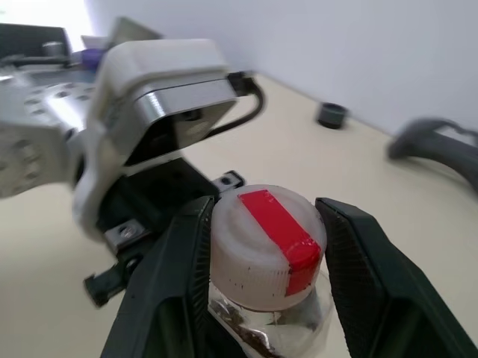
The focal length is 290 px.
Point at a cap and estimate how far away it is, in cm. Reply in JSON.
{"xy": [269, 239], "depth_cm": 8.6}
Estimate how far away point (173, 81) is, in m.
0.102
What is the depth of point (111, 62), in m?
0.098
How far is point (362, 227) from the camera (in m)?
0.075
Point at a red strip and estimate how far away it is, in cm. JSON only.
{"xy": [296, 244], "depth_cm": 8.4}
